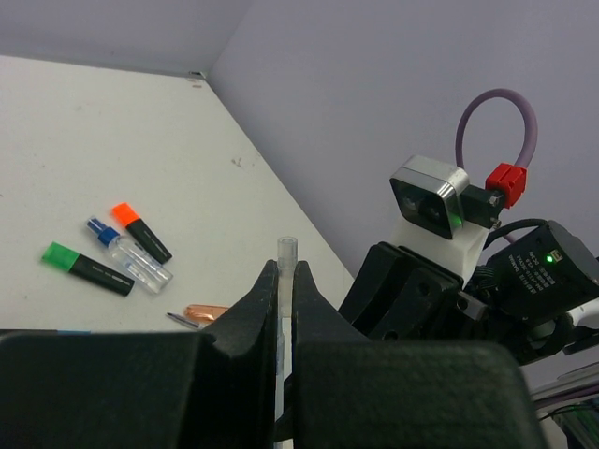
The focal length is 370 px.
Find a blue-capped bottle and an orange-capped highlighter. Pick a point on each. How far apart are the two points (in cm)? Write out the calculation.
Blue-capped bottle: pixel (125, 252), depth ~ 47.1 cm
Orange-capped highlighter: pixel (129, 220), depth ~ 51.5 cm
Offset across the image ~ 4.5 cm
Depth offset = 51.5 - 47.1 = 4.4 cm
Distance = sqrt(offset across the image**2 + depth offset**2) = sqrt(4.5**2 + 4.4**2) = 6.3 cm
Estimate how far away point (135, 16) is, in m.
0.684
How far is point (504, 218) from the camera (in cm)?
67.6
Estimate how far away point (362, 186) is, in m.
0.805
